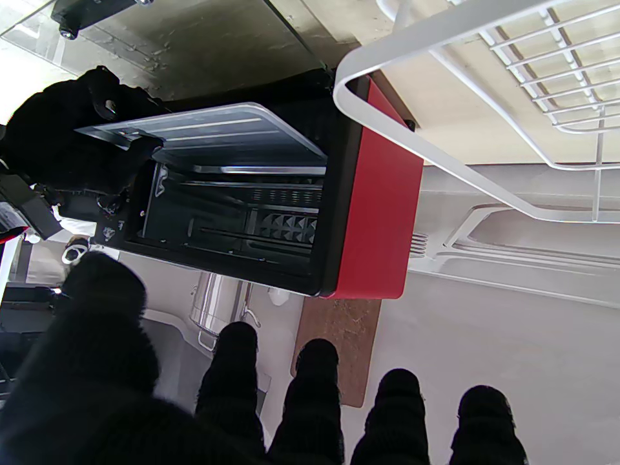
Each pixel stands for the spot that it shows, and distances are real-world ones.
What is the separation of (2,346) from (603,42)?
4.693 m

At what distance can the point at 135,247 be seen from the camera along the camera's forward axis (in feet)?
1.231

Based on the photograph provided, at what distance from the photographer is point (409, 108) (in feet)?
1.155

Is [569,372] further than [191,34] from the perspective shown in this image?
Yes

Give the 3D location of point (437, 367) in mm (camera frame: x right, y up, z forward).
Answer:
(183, -194, 498)

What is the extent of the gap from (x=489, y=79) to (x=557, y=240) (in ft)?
0.851

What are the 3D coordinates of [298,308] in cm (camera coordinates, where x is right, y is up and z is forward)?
(-2.1, -13.7, 63.5)

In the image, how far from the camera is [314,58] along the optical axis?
31.2 cm

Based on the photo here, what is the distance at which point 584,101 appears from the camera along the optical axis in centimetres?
27.8

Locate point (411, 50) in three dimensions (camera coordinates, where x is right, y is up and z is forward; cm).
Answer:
(3.0, 5.4, 10.4)

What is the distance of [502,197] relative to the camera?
10.73 inches

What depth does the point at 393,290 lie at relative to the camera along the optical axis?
0.348 m

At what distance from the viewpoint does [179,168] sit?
1.380ft

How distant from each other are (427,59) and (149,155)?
26.2 cm

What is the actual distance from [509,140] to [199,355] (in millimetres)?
746

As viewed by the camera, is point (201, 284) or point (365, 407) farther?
point (201, 284)

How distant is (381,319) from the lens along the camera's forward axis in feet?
1.843

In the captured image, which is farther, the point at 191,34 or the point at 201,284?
the point at 201,284

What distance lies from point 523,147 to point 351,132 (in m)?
0.259

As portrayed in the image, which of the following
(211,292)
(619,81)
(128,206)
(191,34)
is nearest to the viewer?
(619,81)

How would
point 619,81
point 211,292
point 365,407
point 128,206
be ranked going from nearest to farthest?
point 619,81
point 128,206
point 365,407
point 211,292

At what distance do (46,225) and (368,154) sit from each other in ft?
0.856

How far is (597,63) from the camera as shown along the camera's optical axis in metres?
0.236
